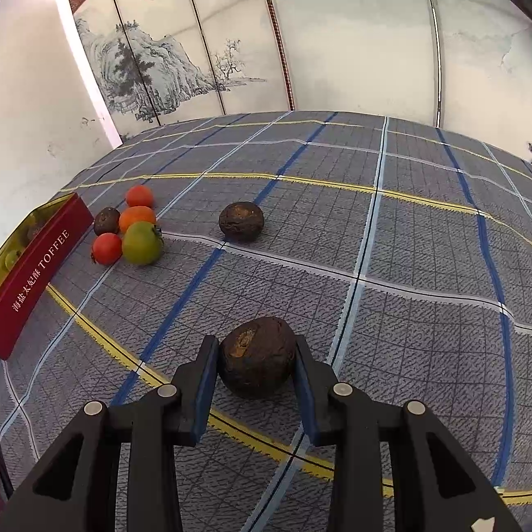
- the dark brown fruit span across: 31 mm
